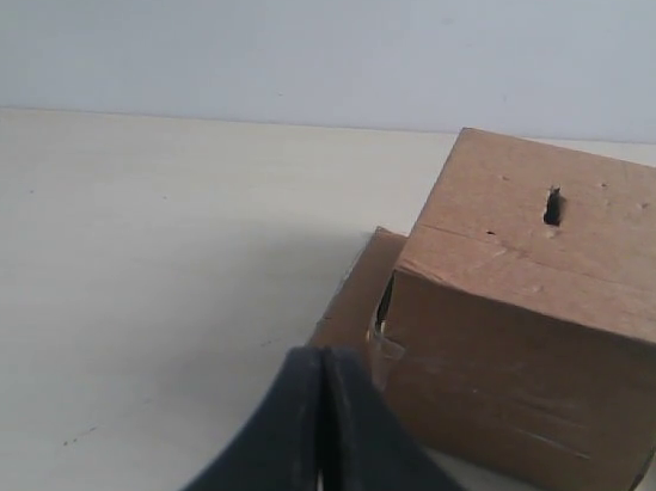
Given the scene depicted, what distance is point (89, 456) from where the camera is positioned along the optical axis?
30.2cm

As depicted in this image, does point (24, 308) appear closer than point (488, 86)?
Yes

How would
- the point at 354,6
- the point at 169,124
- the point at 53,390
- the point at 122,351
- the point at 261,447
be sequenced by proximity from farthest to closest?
the point at 169,124 → the point at 354,6 → the point at 122,351 → the point at 53,390 → the point at 261,447

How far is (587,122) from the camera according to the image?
66.8 cm

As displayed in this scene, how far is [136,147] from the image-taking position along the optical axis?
1.929 ft

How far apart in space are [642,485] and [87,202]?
441mm

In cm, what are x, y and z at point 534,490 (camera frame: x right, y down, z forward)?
(10.5, 12.4, 30.5)

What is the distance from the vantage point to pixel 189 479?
296 millimetres

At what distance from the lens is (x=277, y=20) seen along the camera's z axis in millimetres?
593

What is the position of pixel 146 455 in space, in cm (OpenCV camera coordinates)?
(-9.3, 10.7, 30.4)

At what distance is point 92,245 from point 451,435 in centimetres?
29.7

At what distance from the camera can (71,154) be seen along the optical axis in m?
0.567

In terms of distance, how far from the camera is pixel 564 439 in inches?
11.22

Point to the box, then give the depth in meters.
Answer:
(515, 344), 0.270 meters

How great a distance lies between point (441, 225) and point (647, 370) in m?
0.114

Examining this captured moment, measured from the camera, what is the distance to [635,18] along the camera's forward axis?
59.2 cm

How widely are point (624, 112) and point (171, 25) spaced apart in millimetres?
498

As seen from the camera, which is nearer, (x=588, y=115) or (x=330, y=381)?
(x=330, y=381)
